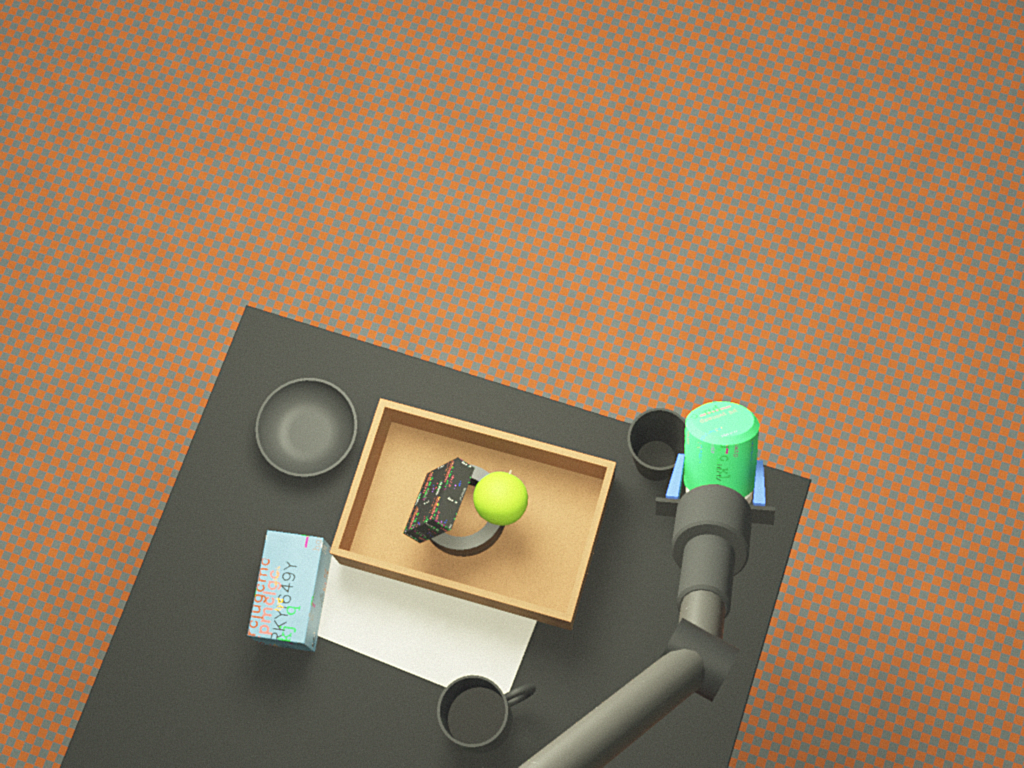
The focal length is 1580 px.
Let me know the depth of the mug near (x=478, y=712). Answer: I'd estimate 1.90 metres.
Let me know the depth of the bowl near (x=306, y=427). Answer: I'd estimate 2.02 metres.
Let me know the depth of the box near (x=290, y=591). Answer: I'd estimate 1.88 metres.
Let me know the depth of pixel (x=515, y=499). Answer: I'd estimate 1.87 metres.
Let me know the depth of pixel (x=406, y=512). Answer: I'd estimate 1.98 metres.
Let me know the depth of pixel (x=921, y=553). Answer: I'd estimate 2.55 metres.
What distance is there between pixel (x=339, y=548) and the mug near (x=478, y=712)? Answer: I'd say 0.26 metres.
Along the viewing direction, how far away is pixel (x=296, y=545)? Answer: It's roughly 1.90 metres from the lens.
